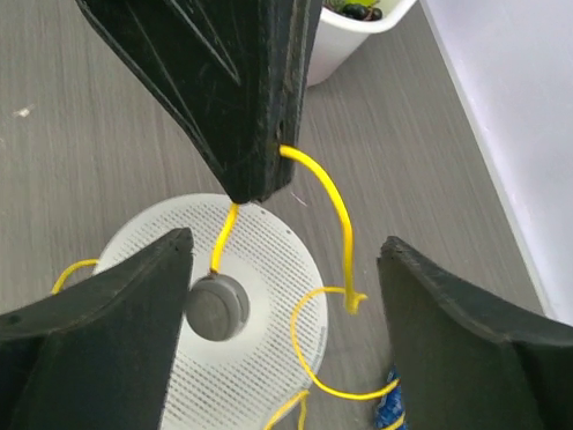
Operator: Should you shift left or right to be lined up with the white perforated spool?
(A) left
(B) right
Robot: (A) left
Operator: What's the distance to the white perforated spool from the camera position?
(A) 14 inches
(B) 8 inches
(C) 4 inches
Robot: (A) 14 inches
